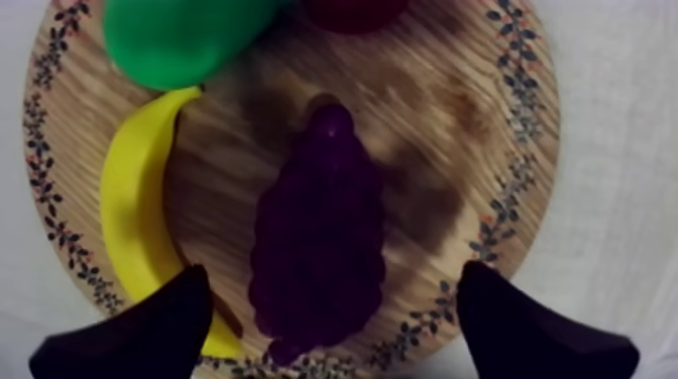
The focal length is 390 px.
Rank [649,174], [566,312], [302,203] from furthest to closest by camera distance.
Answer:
[566,312], [649,174], [302,203]

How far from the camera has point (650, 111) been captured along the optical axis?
188mm

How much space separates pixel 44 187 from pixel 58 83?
0.065m

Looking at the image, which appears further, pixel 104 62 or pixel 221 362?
pixel 221 362

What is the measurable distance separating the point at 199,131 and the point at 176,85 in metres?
0.049

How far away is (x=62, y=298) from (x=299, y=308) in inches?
7.55

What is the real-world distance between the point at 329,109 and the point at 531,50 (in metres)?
0.103

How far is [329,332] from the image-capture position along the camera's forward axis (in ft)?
0.567

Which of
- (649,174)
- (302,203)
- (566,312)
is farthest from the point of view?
(566,312)

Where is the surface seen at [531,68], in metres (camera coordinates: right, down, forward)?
(0.088, -0.060, 0.170)

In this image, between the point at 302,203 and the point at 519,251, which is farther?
the point at 519,251

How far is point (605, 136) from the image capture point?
0.631 feet

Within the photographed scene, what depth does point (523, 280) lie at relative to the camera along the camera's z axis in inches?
8.50

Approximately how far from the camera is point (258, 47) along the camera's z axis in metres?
0.177

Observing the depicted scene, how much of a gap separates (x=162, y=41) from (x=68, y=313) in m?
0.221

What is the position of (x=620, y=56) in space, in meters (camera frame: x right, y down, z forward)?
(0.158, -0.079, 0.179)

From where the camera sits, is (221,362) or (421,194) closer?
(421,194)

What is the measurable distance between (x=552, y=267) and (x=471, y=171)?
89 mm

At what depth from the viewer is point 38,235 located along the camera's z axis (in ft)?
0.668

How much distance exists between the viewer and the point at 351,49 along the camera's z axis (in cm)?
17.6

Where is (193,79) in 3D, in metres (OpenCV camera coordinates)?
(-0.061, -0.043, 0.139)

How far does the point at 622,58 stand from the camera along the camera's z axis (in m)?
0.180

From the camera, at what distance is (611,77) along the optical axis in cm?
18.3
